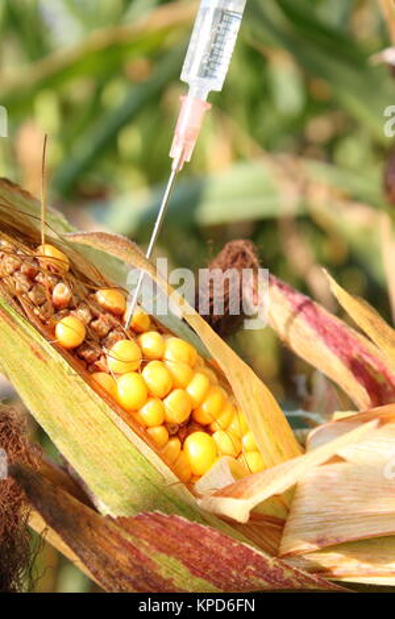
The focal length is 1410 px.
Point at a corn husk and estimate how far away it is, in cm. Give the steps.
Pixel: (157, 549)
Edges: (15, 478), (339, 589)
Size in pixels = sqrt((339 - 15)^2 + (589 - 478)^2) = 342 px
Real size: about 7.5 cm
Distance = focal length * real size / size in pixels = 1410 * 7.5 / 342 = 30.9 cm
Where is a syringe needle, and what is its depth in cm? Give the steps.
Pixel: (153, 241)
Edges: (125, 328), (177, 165)
Size in pixels = sqrt((177 - 125)^2 + (328 - 165)^2) = 171 px
Real size: about 4.1 cm
Distance = focal length * real size / size in pixels = 1410 * 4.1 / 171 = 33.8 cm
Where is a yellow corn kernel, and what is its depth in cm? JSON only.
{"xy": [200, 452], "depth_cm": 33.1}
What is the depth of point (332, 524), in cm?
32.4
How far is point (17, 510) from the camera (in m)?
0.323
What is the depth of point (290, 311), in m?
0.377
